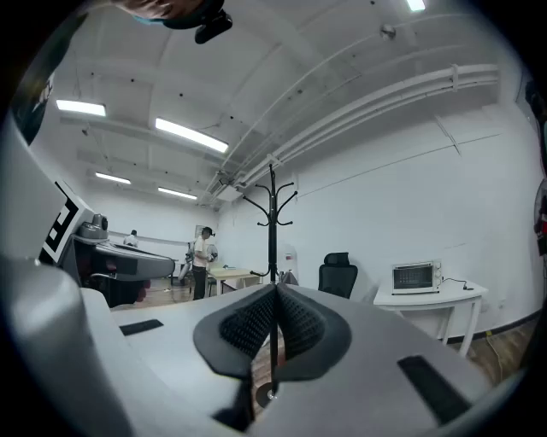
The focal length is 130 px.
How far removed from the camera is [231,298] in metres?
0.076

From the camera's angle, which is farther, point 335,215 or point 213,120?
point 213,120

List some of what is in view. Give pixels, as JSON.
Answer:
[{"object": "stand", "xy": [272, 230]}]

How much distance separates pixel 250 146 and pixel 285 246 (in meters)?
2.603

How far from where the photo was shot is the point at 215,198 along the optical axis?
5012mm

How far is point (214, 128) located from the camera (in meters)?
2.327

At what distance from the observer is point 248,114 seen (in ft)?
6.999

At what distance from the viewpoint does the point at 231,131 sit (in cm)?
248.2

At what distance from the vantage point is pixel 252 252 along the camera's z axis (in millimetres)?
3309

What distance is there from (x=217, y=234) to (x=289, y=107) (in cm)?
543.5

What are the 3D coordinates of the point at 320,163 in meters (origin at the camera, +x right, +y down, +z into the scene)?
(0.786, -1.057, 2.176)

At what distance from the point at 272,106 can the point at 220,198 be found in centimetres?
353.1

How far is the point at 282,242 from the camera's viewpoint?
7.233 ft

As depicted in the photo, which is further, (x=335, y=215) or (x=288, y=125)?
(x=288, y=125)

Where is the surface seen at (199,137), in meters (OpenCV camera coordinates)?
(-1.290, -1.400, 1.754)

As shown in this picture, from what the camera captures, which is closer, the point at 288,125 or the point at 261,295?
the point at 261,295

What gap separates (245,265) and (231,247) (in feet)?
3.932

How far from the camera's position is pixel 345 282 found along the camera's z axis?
4.214 ft
